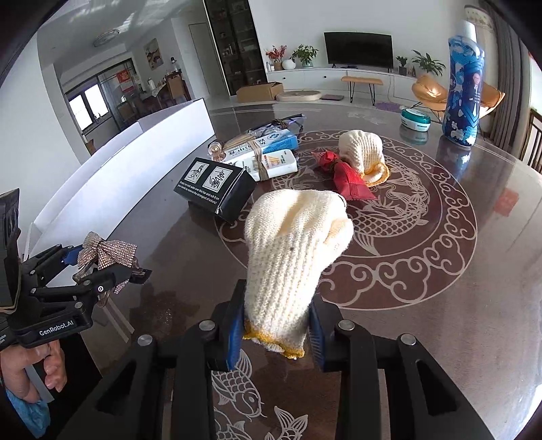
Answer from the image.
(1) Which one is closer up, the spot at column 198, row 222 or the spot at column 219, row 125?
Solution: spot at column 198, row 222
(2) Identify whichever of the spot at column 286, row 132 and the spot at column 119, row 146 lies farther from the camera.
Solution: spot at column 119, row 146
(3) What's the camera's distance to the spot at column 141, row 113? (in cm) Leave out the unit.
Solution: 339.6
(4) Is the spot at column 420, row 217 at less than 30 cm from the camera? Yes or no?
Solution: Yes
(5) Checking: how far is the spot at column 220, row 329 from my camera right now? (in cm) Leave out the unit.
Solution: 7.5
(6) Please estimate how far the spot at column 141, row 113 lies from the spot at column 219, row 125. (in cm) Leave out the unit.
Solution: 468.2
